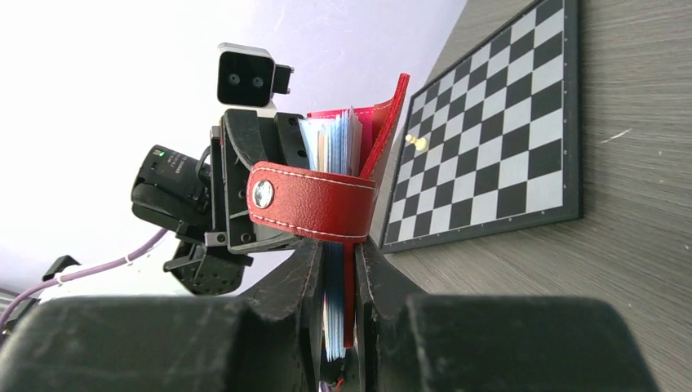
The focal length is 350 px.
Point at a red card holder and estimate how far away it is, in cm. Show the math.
Location: (316, 204)
Edges: (248, 183), (373, 210)
Span in pixels = √((373 - 248)² + (210 - 183)²) = 128 px
Physical span ≈ 4.3 cm
Depth = focal length · physical span / span in pixels = 350 · 4.3 / 128 = 11.8 cm
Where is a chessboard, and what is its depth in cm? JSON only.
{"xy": [489, 171], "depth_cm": 40.1}
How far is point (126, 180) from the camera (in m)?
0.660
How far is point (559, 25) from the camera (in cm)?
39.3
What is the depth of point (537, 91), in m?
0.383
